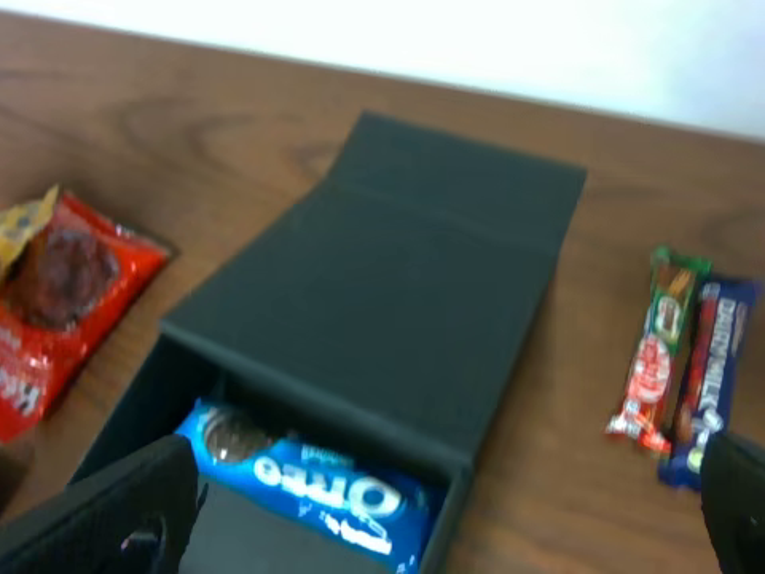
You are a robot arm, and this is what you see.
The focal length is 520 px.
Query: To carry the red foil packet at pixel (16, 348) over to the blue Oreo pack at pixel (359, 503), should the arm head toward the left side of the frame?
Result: no
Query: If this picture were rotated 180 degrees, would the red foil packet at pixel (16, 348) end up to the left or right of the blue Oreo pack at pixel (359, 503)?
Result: right
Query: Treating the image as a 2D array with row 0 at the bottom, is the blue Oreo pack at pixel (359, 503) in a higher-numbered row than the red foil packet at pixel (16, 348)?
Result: no
